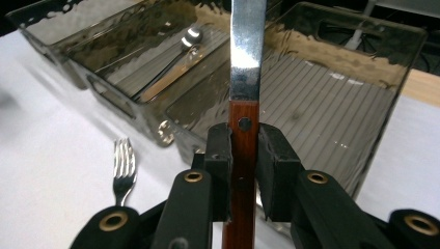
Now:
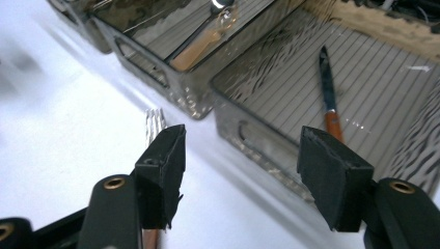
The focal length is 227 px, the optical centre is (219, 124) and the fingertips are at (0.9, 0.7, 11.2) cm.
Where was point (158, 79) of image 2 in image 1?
[126, 111]
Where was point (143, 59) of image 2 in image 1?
[114, 94]
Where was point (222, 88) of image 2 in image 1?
[178, 117]
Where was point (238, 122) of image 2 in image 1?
[191, 147]
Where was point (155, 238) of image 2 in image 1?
out of view
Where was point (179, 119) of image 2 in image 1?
[147, 147]
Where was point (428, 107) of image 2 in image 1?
[373, 126]
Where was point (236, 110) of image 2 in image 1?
[187, 136]
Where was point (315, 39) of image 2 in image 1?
[275, 70]
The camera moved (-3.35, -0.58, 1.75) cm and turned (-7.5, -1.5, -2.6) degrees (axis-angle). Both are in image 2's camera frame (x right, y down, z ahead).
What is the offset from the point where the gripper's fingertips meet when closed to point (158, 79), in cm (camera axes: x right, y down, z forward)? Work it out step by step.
Match in image 1: (126, 111)
Lens distortion: small
Corrected for the turn = (126, 111) rotated by (7.5, 1.5, 2.6) degrees = (133, 77)
Shift in x = 133 - 158 = -25 px
Pixels from centre = 133 - 219 = -86 px
Depth = (focal length * move right - pixels from centre * move ahead) / shift = (227 * (-3.35) - (-86) * 1.75) / (-25) = (-760.45 - (-150.5)) / (-25) = -609.95 / (-25) = 24.4 cm
Right of the camera ≈ -6.7 cm
Down from the camera ≈ -4.9 cm
Offset = (right, down, depth) - fingertips = (-6.7, -4.9, 24.4) - (0.9, 0.7, 11.2) = (-7.6, -5.6, 13.2) cm
Between the fingers? no
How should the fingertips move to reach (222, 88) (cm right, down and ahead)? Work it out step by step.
Match in image 1: (178, 117)
Lens distortion: small
Corrected for the turn = (178, 117) rotated by (7.5, 1.5, 2.6) degrees = (185, 85)
Shift in x = 185 - 222 = -37 px
Pixels from centre = 185 - 219 = -34 px
Depth = (focal length * move right - pixels from centre * move ahead) / shift = (227 * (-3.35) - (-34) * 1.75) / (-37) = (-760.45 - (-59.5)) / (-37) = -700.95 / (-37) = 18.9 cm
Right of the camera = (x - centre x) * depth / focal length = (222 - 219) * 18.9 / 227 = 0.2 cm
Down from the camera = (y - centre y) * depth / focal length = (88 - 124) * 18.9 / 227 = -3.0 cm
Offset = (right, down, depth) - fingertips = (0.2, -3.0, 18.9) - (0.9, 0.7, 11.2) = (-0.7, -3.7, 7.7) cm
Between the fingers? no
